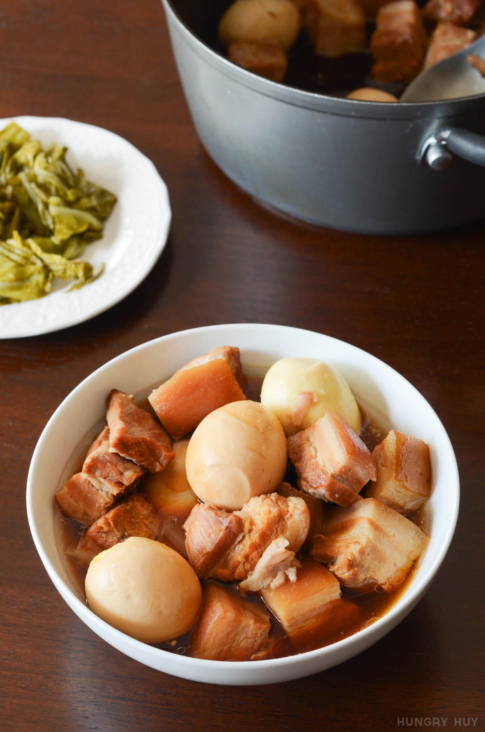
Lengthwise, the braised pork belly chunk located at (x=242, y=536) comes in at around 53 millimetres.
